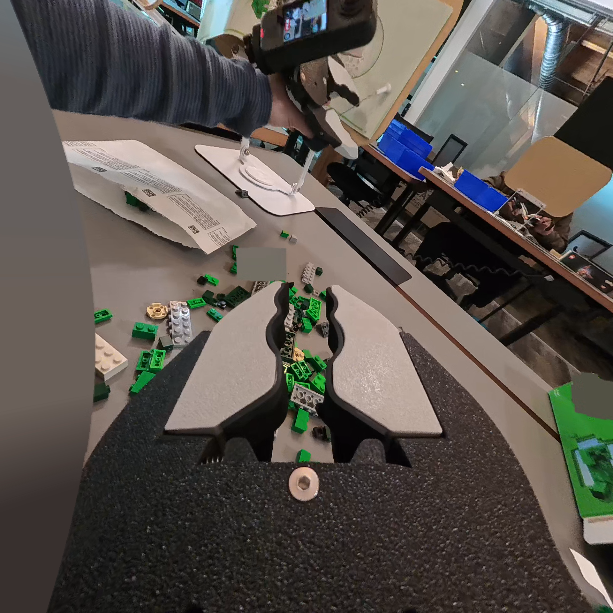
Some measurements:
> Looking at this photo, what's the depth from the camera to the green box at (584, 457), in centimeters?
34.5
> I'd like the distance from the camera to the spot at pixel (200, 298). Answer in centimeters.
25.1
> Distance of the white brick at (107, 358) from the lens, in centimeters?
17.5
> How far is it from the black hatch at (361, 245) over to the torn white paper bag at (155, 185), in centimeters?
39.4
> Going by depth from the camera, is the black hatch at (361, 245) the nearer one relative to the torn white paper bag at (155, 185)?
No.
